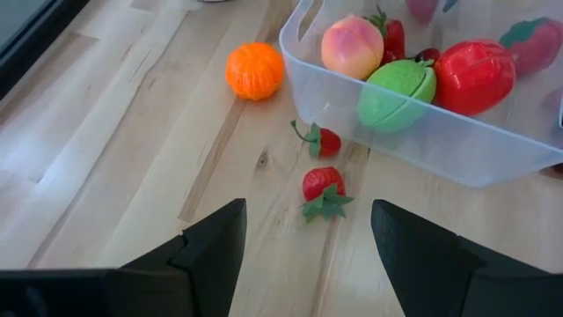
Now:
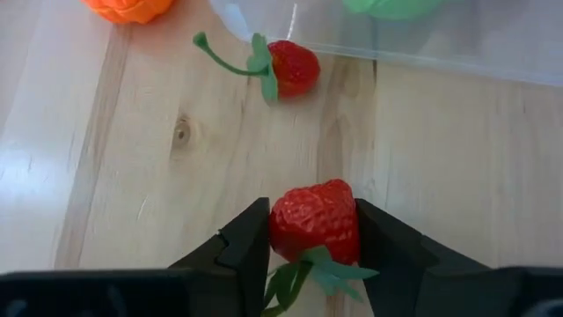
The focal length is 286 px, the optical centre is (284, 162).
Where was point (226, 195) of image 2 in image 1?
[280, 196]
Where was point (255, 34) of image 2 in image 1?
[313, 122]
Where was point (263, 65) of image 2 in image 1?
[314, 137]
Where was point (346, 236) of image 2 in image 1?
moved
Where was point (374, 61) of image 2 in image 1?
[369, 148]
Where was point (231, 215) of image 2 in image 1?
[280, 207]
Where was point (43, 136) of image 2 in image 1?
[188, 144]
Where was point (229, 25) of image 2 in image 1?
[299, 113]
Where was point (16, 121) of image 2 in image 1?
[175, 133]
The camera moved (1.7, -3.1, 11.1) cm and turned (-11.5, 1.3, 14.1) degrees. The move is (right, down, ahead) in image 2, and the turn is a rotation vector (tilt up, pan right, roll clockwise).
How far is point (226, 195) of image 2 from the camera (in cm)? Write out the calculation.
In image 1: (280, 196)
Lens distortion: small
Corrected for the turn = (280, 196) rotated by (11.5, -1.3, -14.1) degrees = (275, 140)
Parallax in y = 140 − 195 = -55 px
Pixels from centre = 140 − 162 = -22 px
Depth = (focal length × move down − pixels from centre × move ahead) ÷ parallax = (286 × (-3.1) − (-22) × 11.1) ÷ (-55) = (-886.6 − (-244.2)) ÷ (-55) = -642.4 ÷ (-55) = 11.7 cm
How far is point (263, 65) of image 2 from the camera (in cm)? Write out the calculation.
In image 1: (314, 137)
Lens distortion: small
Corrected for the turn = (314, 137) rotated by (11.5, -1.3, -14.1) degrees = (294, 72)
Parallax in x = 294 − 263 = 31 px
Pixels from centre = 294 − 284 = 10 px
Depth = (focal length × move right − pixels from centre × move ahead) ÷ parallax = (286 × 1.7 − 10 × 11.1) ÷ 31 = (486.2 − 111) ÷ 31 = 375.2 ÷ 31 = 12.1 cm
